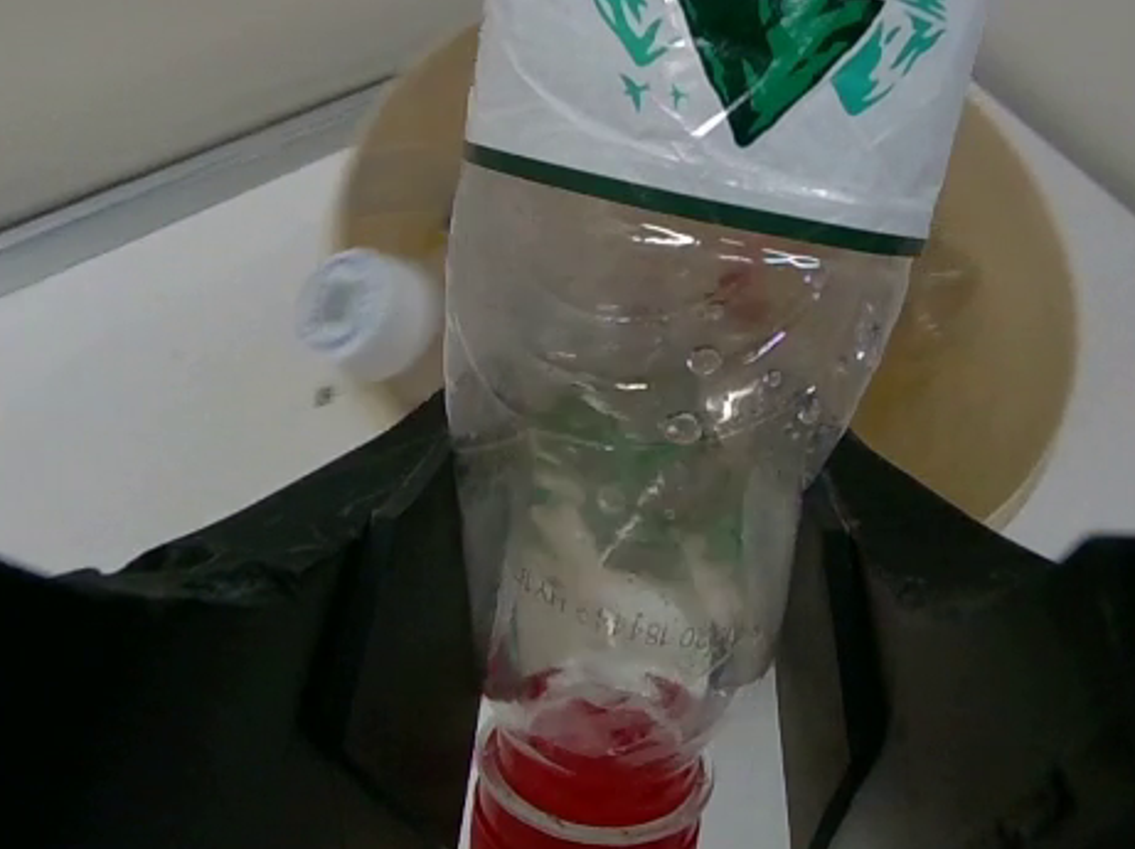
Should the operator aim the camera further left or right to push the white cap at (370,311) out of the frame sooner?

Right

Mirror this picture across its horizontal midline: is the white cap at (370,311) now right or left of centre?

Left

